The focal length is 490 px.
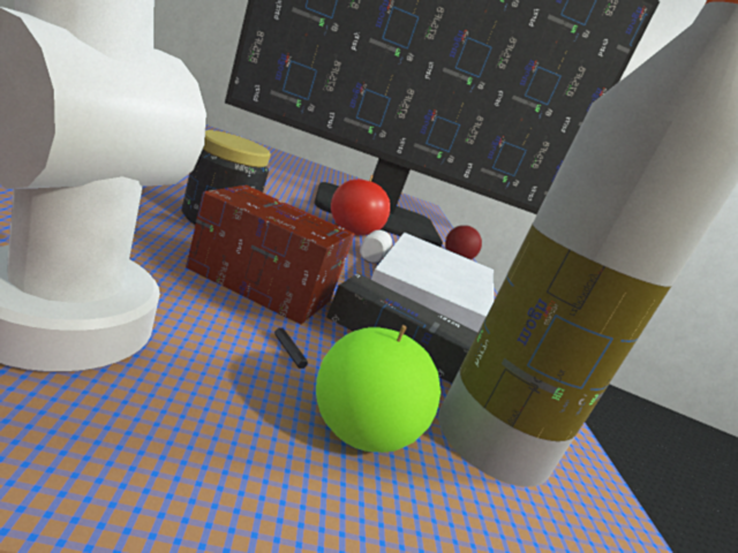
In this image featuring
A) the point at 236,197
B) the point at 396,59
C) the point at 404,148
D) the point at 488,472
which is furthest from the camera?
the point at 404,148

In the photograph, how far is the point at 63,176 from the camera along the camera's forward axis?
230mm

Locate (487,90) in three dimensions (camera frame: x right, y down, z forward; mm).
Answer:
(187, -294, 766)

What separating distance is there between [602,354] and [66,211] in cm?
30.4

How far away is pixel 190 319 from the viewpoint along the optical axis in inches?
14.23

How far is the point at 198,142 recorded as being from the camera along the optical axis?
280mm

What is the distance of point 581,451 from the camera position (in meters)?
0.385

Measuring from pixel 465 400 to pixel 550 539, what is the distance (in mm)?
93

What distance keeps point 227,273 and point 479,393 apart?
23.3 cm

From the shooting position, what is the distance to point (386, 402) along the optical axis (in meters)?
0.264

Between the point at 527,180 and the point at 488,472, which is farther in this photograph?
the point at 527,180

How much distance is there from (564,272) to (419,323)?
157 millimetres

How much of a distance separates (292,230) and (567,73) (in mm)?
595

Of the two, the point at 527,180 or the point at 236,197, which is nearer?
the point at 236,197

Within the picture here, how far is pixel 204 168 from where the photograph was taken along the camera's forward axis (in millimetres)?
497

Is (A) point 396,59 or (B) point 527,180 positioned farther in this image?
(B) point 527,180

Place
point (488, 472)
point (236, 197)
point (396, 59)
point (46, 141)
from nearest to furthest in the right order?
point (46, 141) → point (488, 472) → point (236, 197) → point (396, 59)

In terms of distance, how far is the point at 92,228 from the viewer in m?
0.260

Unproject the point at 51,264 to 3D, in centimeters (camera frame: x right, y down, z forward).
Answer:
(-17.0, -0.6, 25.9)

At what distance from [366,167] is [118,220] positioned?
2.669 m

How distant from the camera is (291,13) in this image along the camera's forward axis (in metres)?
0.715

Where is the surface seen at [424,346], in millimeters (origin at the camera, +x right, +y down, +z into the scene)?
(47, 59, 410)

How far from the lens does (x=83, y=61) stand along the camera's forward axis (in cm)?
21.8
